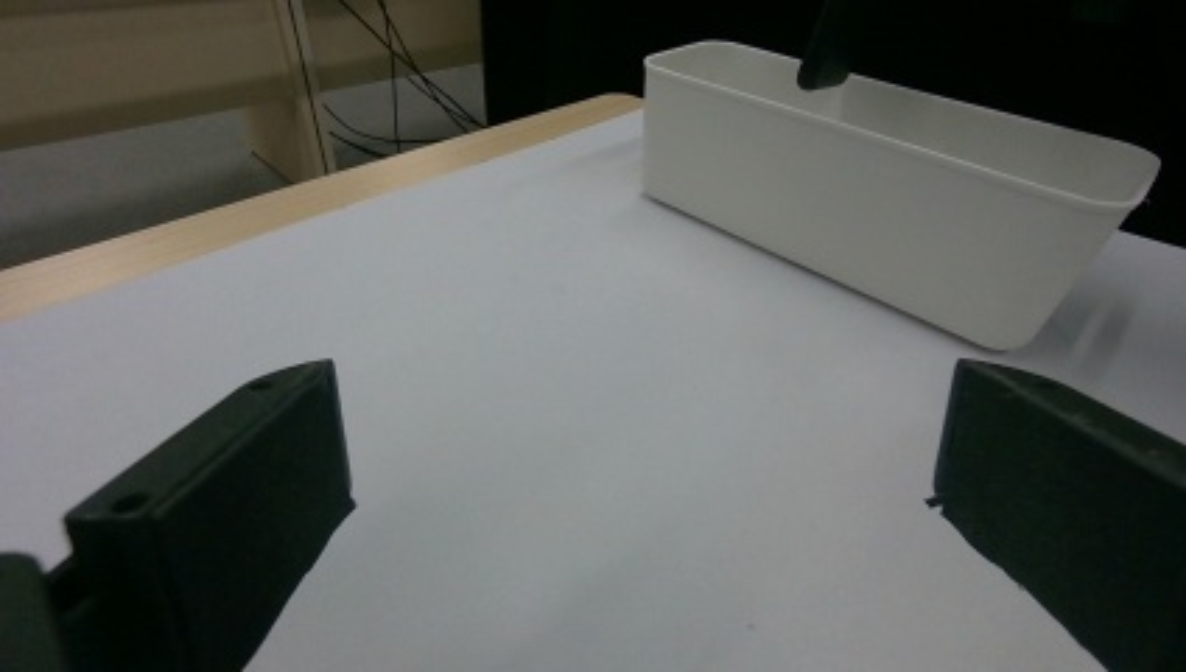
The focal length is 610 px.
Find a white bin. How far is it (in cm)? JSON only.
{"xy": [944, 203], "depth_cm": 30.8}
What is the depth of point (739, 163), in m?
0.38
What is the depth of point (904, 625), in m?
0.21
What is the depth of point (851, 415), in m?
0.29
